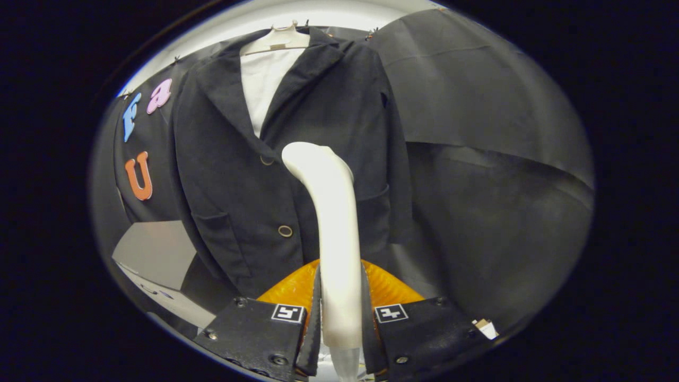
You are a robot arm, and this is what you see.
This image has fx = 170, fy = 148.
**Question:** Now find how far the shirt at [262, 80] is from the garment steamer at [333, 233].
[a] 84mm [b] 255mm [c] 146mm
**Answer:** [b]

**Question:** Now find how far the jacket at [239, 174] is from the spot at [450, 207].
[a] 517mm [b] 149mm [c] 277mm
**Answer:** [a]

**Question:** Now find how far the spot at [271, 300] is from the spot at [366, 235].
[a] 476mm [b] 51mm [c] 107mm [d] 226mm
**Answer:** [d]

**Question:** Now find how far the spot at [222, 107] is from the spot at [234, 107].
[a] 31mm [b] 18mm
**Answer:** [b]

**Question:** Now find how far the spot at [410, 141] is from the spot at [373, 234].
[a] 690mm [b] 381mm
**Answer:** [b]

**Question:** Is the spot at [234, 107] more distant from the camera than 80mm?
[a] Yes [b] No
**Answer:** [a]

